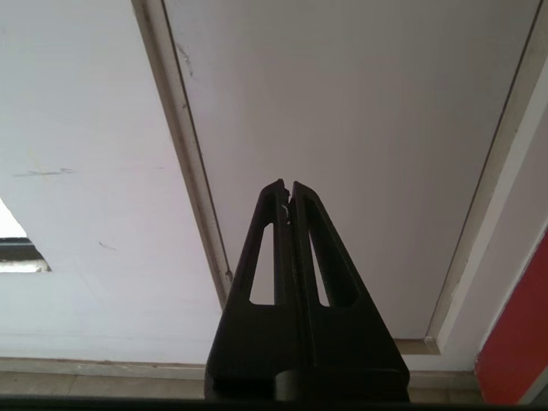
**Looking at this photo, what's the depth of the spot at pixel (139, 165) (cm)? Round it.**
64 cm

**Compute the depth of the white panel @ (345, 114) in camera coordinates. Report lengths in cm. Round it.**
58 cm

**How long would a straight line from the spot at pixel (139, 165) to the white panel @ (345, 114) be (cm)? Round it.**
36 cm

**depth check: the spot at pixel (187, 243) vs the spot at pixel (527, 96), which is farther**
the spot at pixel (187, 243)

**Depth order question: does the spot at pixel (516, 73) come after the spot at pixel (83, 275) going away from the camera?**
no

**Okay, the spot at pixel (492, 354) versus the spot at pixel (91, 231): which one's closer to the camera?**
the spot at pixel (91, 231)

